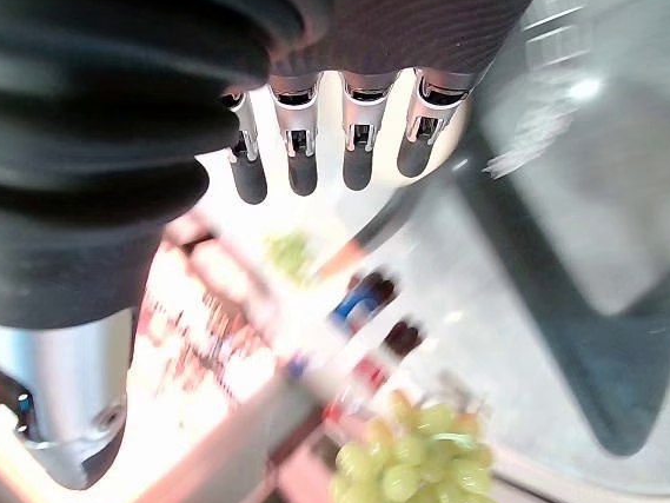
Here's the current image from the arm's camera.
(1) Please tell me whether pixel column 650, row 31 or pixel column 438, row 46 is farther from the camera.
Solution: Pixel column 650, row 31.
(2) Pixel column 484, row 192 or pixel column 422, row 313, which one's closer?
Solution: Pixel column 484, row 192.
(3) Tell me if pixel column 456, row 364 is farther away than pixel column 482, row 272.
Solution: Yes.
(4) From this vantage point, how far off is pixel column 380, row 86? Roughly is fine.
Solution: Approximately 5 inches.
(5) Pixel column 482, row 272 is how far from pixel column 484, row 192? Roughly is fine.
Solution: Approximately 5 inches.
